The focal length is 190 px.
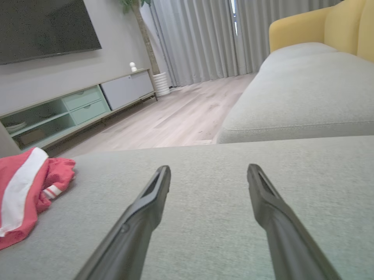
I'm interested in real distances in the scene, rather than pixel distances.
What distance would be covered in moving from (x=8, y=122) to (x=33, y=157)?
6.110ft

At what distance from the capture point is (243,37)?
313.3 centimetres

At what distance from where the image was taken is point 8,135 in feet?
5.322

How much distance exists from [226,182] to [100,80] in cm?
282.8

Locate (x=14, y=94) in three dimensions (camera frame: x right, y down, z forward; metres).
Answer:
(-1.578, -0.414, 1.902)

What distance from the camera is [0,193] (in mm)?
316

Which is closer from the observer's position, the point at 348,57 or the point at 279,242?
the point at 279,242

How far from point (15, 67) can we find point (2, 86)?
0.224 metres

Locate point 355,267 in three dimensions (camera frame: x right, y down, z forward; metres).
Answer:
(0.117, 0.089, 0.113)

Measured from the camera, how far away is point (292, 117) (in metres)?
0.462

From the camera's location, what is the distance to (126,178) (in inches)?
13.11

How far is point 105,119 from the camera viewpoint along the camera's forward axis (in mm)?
2832

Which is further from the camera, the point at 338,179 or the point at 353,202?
the point at 338,179

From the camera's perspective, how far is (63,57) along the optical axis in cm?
231.4

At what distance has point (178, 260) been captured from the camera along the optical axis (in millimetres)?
162

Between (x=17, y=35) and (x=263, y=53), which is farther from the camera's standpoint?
(x=263, y=53)

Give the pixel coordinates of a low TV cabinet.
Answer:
[73, 109]

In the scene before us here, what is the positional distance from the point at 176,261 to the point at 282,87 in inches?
25.13
